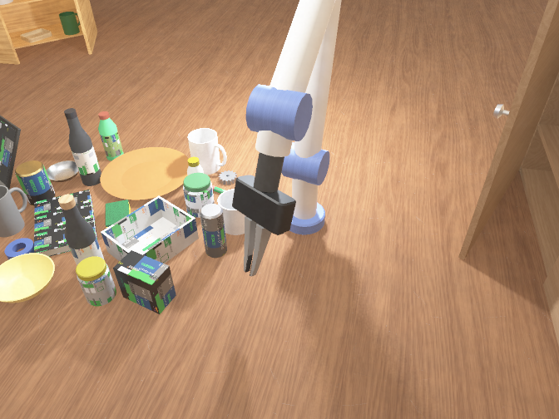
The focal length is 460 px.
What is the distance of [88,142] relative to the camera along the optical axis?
1264mm

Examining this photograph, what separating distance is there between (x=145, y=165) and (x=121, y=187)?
0.399ft

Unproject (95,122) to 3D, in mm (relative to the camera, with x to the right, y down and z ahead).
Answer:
(-661, -312, 1625)

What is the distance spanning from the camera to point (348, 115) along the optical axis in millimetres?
1639

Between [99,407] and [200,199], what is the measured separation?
53.9cm

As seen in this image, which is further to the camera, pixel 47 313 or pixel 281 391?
pixel 47 313

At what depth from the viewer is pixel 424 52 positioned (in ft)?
6.759

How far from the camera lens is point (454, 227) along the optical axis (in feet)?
3.916

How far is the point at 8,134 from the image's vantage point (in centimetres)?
127.0

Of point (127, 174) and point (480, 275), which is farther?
point (127, 174)

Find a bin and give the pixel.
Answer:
(151, 231)

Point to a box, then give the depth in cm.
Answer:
(145, 281), 92.8 cm

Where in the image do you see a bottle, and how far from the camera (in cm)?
(82, 150), 126.1 cm

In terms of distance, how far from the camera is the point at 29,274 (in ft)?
3.499

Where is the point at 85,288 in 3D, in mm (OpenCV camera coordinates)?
(-411, 166, 957)

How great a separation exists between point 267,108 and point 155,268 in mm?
420

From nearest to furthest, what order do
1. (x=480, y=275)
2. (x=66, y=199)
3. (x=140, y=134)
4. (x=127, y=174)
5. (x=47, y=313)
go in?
(x=66, y=199) → (x=47, y=313) → (x=480, y=275) → (x=127, y=174) → (x=140, y=134)

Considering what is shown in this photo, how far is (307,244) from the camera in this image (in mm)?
1149

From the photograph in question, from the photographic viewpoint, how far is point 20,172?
1204mm

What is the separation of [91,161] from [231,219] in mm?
474
